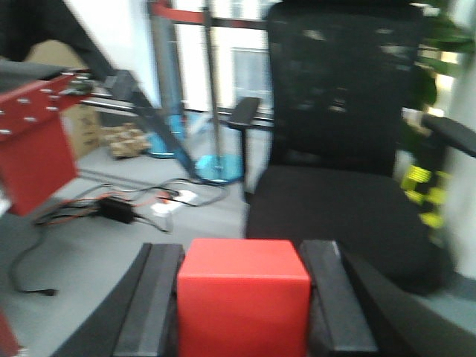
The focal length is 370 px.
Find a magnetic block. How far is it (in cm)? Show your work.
Position in the image: (243, 291)
Edge pixels: (178, 297), (309, 297)
Size in the image = 309 - 178 = 131 px
Physical size ≈ 3.1 cm
Depth = focal length * physical size / size in the image = 370 * 3.1 / 131 = 8.8 cm
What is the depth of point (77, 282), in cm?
141.7
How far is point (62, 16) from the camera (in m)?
1.007
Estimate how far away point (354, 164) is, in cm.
130.2
